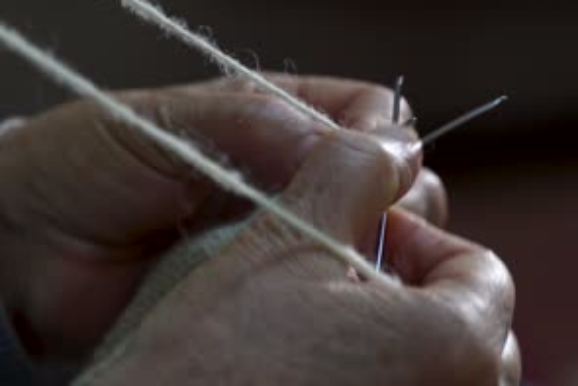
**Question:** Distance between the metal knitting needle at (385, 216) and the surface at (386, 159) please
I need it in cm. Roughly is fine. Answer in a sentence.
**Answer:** They're about 4 cm apart.

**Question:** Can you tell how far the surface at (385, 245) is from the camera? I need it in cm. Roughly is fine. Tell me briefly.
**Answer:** Roughly 50 cm from the viewpoint.

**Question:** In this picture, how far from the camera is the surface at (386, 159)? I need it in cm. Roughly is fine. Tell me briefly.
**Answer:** Somewhere near 45 cm.

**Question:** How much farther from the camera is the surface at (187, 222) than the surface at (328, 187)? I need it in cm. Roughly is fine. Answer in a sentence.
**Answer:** It's 10 cm deeper.

